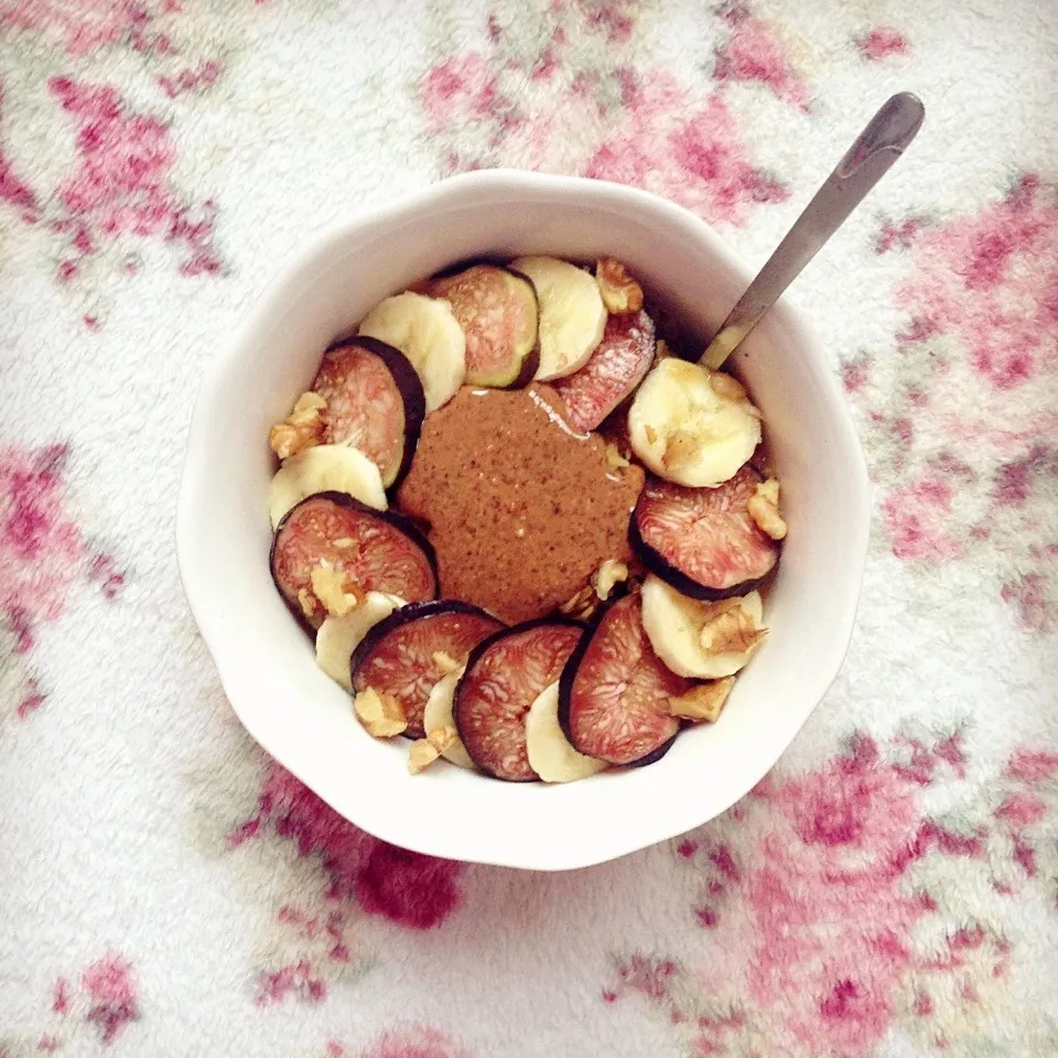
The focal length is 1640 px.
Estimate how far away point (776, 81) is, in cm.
44.0
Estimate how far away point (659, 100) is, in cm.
44.0
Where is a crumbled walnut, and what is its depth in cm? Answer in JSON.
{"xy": [702, 700], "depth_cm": 38.9}
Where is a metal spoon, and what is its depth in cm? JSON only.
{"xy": [822, 217], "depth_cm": 34.8}
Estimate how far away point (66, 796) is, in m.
0.434
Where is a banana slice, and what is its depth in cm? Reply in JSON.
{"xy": [692, 423], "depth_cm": 39.1}
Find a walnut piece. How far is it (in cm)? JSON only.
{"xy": [767, 509], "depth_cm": 39.0}
